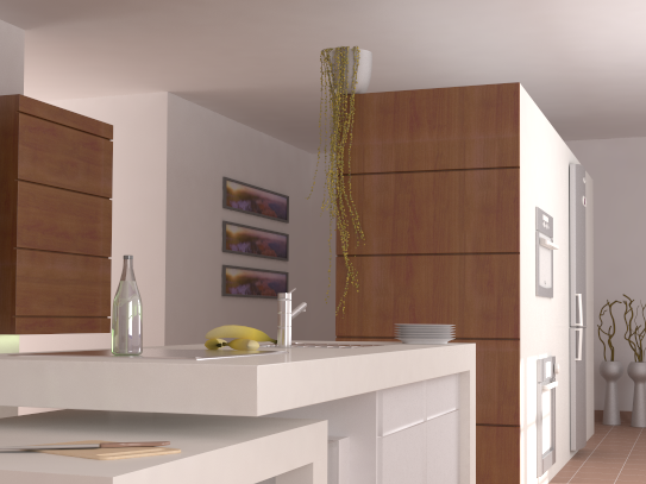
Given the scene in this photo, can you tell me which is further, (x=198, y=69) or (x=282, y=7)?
(x=198, y=69)

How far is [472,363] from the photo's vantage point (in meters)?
4.02

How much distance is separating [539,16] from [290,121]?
3348 mm

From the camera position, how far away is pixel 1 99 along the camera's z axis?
17.4 ft

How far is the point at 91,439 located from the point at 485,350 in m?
3.08

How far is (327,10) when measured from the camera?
18.2 ft

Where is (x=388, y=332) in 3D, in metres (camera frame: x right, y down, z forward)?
(0.32, 0.44, 5.09)

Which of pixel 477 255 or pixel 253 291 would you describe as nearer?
pixel 477 255

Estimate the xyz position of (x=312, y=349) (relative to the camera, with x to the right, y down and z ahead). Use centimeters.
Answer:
(-3, 32, 317)

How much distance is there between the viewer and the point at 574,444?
6705 millimetres

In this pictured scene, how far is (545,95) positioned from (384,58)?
5.29 feet

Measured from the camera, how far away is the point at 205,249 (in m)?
8.06

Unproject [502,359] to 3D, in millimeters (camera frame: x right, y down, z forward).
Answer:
(834, 548, 4899)

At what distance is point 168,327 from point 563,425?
2816 mm

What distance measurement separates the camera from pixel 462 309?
4.98 meters

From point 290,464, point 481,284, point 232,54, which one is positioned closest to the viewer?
point 290,464

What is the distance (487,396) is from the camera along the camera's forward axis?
491 centimetres

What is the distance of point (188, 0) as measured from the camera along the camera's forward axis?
5383 millimetres

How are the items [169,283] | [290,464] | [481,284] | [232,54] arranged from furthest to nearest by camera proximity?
[169,283] → [232,54] → [481,284] → [290,464]

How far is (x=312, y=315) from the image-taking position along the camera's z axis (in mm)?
10240

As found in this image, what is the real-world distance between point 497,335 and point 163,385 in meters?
3.03

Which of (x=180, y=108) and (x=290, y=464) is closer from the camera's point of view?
(x=290, y=464)

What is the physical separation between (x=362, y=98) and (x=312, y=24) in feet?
2.63
